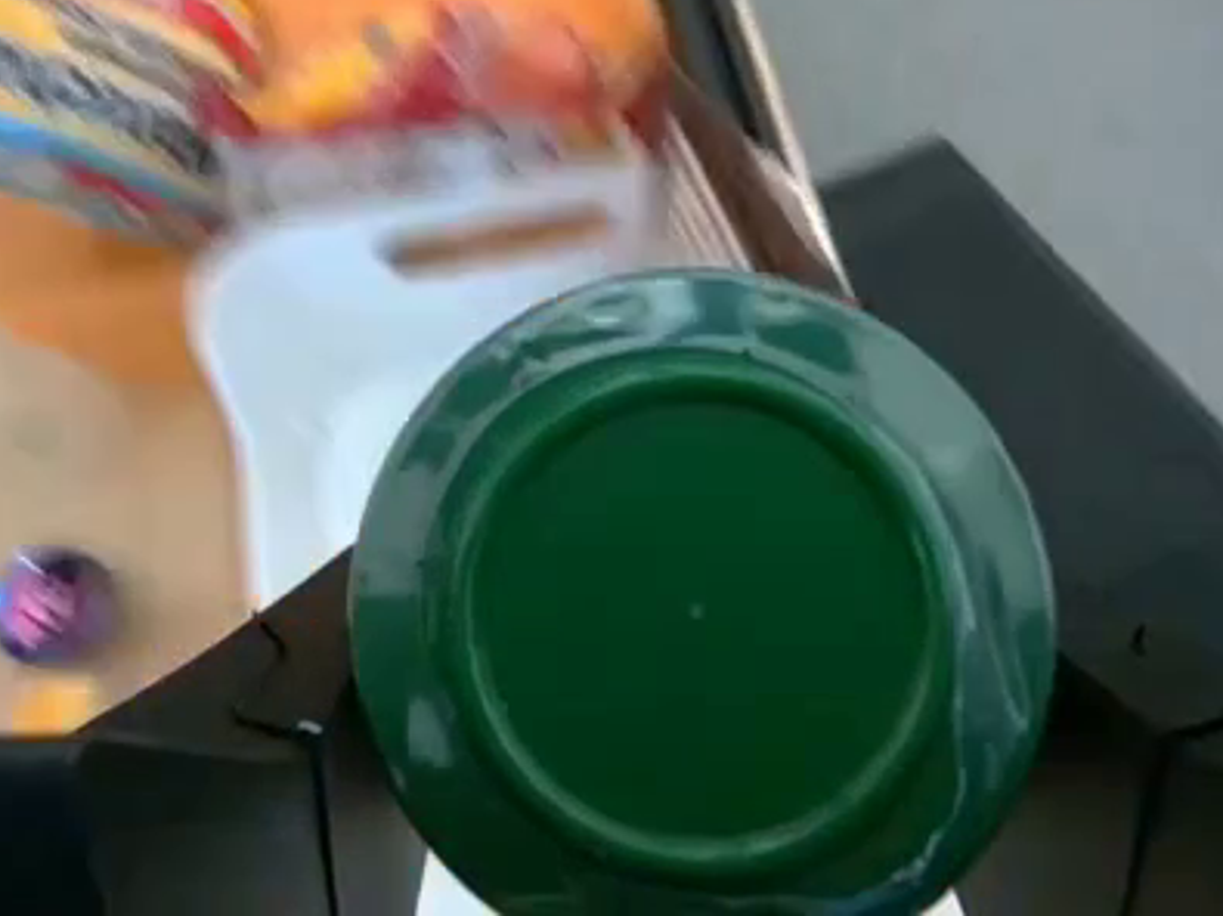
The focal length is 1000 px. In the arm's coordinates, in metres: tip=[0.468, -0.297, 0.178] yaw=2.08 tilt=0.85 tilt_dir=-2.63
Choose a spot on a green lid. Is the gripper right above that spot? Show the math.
Green lid: at (698, 595)
Going straight down, the gripper lands at: (658, 534)
Offset right in the image: about -0.001 m
Offset up in the image: about -0.019 m
Image right, in the arm's axes = (cos(yaw), sin(yaw)) = (cos(2.08), sin(2.08)) = (-0.487, 0.873)
Image up, in the arm's axes = (-sin(yaw), cos(yaw)) = (-0.873, -0.487)
Move = offset right * image right + offset up * image up = -0.001 * (-0.487, 0.873) + (-0.019) * (-0.873, -0.487) = (0.017, 0.008) m
Goal = tip + move = (0.468, -0.297) + (0.017, 0.008) = (0.485, -0.289) m
Length of the move = sqrt(0.017^2 + 0.008^2) = 0.019 m
Lined up (within 0.02 m)? 0.019 < 0.02, so yes
